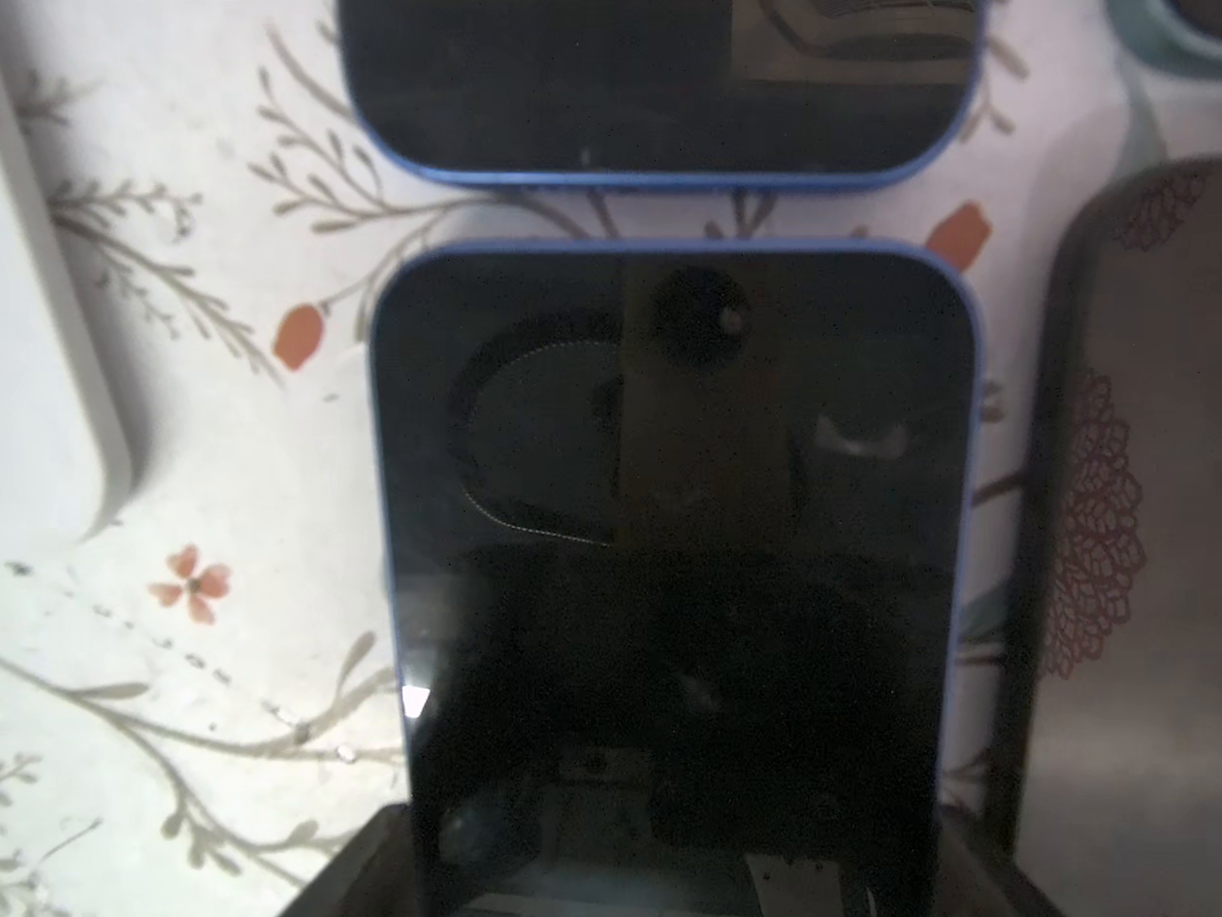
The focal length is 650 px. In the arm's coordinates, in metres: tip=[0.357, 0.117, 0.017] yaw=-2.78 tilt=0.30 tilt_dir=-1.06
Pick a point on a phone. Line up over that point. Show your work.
Phone: pixel (676, 611)
Where the gripper would land: (666, 842)
Error right in the image ≈ 0.002 m
Error up in the image ≈ 0.036 m
Image right, in the arm's axes = (cos(yaw), sin(yaw)) = (cos(-2.78), sin(-2.78)) = (-0.935, -0.354)
Image up, in the arm's axes = (-sin(yaw), cos(yaw)) = (0.354, -0.935)
Move = error right * image right + error up * image up = 0.002 * (-0.935, -0.354) + 0.036 * (0.354, -0.935) = (0.011, -0.034) m
Target = tip + move = (0.357, 0.117) + (0.011, -0.034) = (0.368, 0.083) m
Distance to move = sqrt(0.011^2 + (-0.034)^2) = 0.036 m
Lined up to begin with (within 0.02 m)? 0.036 >= 0.02, so no
